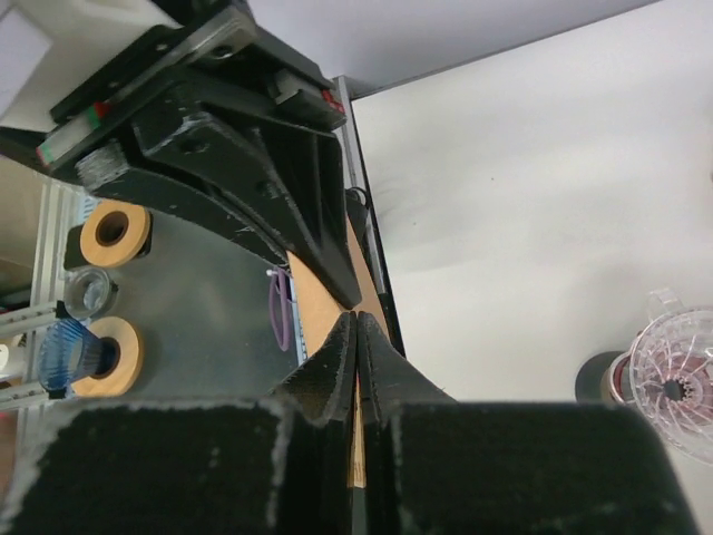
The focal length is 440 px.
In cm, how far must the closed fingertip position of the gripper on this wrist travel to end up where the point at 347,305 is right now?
5.4

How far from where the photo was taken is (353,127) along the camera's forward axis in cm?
66.3

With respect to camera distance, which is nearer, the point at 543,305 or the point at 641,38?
the point at 543,305

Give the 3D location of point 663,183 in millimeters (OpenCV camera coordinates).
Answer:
(368, -106, 525)

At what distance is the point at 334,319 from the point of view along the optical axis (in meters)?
0.18

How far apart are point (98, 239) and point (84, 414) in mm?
751

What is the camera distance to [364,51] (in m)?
0.66

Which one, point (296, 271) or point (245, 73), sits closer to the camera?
point (245, 73)

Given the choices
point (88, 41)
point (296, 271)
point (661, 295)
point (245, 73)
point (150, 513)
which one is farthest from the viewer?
point (661, 295)

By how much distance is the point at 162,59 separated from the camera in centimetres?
11.9

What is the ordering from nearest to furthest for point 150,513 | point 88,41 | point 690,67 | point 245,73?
point 150,513 < point 88,41 < point 245,73 < point 690,67

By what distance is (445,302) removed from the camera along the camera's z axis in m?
0.55

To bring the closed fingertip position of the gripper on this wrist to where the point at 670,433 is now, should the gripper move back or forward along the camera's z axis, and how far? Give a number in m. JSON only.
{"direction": "forward", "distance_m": 0.140}

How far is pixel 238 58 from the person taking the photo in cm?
14.4

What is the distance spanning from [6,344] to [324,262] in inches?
30.33

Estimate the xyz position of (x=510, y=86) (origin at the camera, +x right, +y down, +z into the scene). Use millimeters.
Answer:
(213, -262, 617)

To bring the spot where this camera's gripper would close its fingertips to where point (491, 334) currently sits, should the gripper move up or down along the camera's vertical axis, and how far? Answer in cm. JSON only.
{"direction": "down", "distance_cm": 6.1}

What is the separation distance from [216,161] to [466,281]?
1.490 feet

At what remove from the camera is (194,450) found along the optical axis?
31mm

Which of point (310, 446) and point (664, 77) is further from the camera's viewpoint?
point (664, 77)

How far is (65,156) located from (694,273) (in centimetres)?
58.9

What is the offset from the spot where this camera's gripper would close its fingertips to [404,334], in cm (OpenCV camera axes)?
(5.6, 6.5, 40.0)

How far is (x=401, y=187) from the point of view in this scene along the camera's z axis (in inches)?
24.13

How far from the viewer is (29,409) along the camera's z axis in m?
0.65

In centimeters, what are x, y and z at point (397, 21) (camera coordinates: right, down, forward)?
(5.1, -35.5, 61.8)

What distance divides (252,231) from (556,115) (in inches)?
21.75

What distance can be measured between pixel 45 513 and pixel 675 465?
56.5 cm
